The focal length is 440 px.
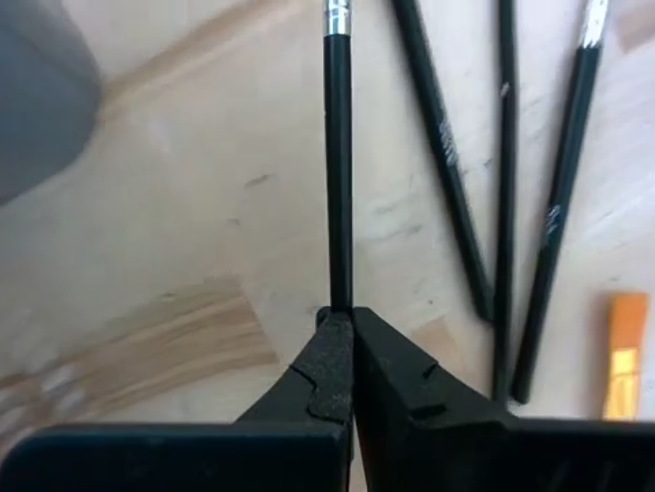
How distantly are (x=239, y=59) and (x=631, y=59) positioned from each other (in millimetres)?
107

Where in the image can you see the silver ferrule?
(336,17)

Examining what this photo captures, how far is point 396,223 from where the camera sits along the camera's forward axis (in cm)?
12.2

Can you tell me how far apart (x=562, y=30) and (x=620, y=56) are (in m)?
0.018

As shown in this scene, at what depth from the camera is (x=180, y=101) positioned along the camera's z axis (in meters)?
0.112

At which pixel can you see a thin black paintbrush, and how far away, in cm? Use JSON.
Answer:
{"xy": [336, 163], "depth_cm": 9.9}

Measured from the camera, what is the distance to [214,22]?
0.111 m

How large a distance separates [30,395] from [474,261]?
12.7 centimetres

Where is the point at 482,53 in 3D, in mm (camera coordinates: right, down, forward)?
(41, -51, 120)

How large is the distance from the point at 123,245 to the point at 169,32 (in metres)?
0.056

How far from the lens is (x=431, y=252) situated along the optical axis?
12.4 cm

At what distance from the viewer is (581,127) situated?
12.3 centimetres

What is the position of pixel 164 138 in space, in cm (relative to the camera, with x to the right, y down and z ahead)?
(-4.2, -2.8, 11.3)

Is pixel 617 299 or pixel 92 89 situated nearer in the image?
pixel 92 89

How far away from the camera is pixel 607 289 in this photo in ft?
0.431

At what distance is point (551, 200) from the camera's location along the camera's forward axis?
0.411 feet

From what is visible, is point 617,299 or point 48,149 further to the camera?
point 617,299

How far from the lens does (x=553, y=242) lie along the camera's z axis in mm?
126
